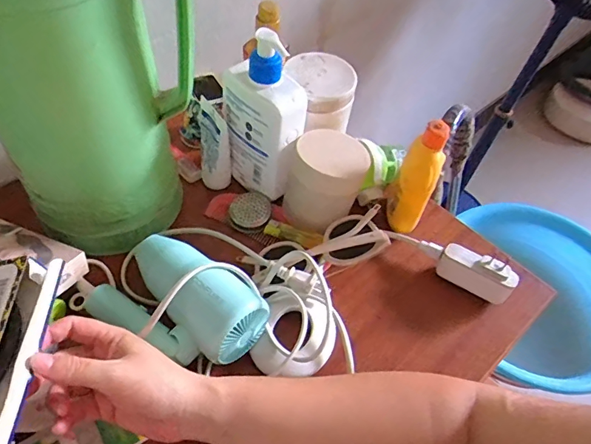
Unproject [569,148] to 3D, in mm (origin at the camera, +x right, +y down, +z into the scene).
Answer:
(1105, -294, 1890)

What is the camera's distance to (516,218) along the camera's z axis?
885mm

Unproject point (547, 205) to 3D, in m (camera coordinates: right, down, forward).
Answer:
(1.112, -0.069, 2.057)

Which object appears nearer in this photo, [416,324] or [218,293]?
[218,293]

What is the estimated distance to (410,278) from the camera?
0.490 meters

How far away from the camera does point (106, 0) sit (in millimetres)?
302

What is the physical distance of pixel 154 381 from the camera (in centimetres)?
31.9

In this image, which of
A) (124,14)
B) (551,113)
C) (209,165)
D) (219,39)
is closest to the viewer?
(124,14)

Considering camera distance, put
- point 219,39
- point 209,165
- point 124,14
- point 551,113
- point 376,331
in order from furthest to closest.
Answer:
point 551,113
point 219,39
point 209,165
point 376,331
point 124,14

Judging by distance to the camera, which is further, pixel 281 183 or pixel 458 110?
pixel 458 110

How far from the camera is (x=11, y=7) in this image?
272 mm

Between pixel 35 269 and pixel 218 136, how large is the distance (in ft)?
0.720

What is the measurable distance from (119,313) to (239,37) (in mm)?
416

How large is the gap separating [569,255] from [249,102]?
704 millimetres

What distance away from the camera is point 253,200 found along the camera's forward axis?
0.517 metres

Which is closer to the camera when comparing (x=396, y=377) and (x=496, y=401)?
(x=496, y=401)

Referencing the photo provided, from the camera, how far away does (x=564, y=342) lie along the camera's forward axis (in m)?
0.854

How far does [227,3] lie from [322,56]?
0.562 feet

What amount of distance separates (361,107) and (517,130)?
2.529 feet

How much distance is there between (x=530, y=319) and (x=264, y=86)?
362 millimetres

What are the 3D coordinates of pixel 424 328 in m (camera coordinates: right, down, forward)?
(0.131, 0.109, 0.465)

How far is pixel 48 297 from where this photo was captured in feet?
1.079

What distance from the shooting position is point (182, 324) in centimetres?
38.4
